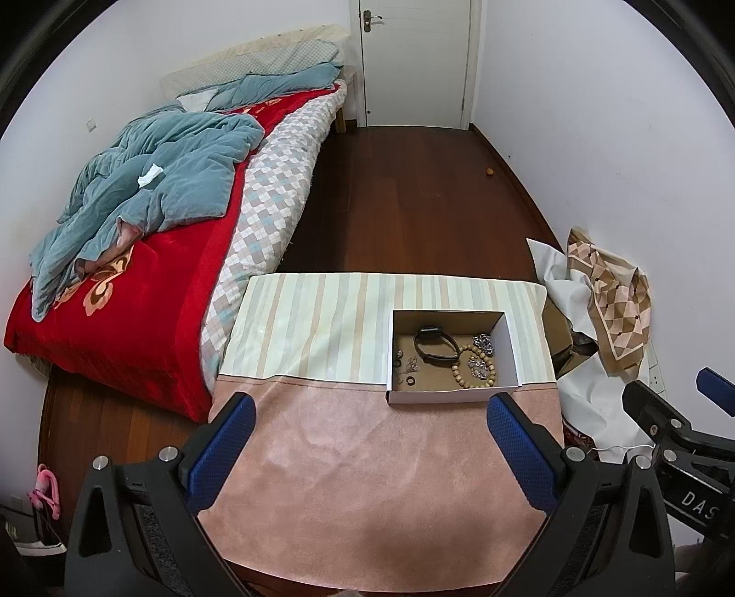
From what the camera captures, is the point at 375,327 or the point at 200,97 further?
the point at 200,97

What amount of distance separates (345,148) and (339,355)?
1.777m

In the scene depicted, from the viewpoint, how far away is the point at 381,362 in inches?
17.04

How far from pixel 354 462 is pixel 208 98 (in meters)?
2.286

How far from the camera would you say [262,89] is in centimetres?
127.3

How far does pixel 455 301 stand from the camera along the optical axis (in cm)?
48.8

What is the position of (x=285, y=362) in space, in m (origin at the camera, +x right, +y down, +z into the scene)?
(-0.135, 0.081, 0.431)

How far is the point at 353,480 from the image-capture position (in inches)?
13.27

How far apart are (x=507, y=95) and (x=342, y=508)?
2.038 m

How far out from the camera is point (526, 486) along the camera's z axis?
0.072 meters

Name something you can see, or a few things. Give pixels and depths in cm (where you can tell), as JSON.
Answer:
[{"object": "wooden bead bracelet", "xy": [478, 370]}, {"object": "black band", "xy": [435, 350]}, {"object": "white cardboard box", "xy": [513, 350], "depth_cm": 35.7}, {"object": "dark ring", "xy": [410, 380]}, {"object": "table", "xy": [368, 482], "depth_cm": 33.5}, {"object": "striped cloth", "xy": [317, 331], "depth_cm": 45.8}]

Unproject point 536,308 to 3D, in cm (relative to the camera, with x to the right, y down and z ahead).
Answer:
(32.1, -0.7, 47.5)

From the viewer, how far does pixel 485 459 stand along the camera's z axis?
0.342 metres

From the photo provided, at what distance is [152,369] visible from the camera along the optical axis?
0.432 meters

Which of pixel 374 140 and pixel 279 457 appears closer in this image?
pixel 279 457

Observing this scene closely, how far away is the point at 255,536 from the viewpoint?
282 mm

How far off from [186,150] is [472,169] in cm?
158.4

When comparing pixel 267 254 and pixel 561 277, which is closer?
pixel 267 254
